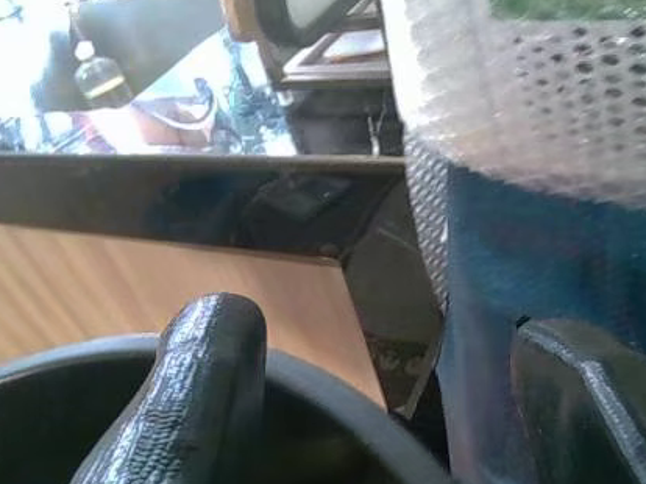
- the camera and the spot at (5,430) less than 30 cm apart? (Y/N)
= Y.
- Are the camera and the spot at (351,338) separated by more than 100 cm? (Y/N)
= N.
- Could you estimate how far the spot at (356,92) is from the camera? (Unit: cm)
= 47.7
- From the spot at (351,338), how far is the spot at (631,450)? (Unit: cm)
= 47.3
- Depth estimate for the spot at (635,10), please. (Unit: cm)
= 16.4
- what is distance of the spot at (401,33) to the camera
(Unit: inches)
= 9.0
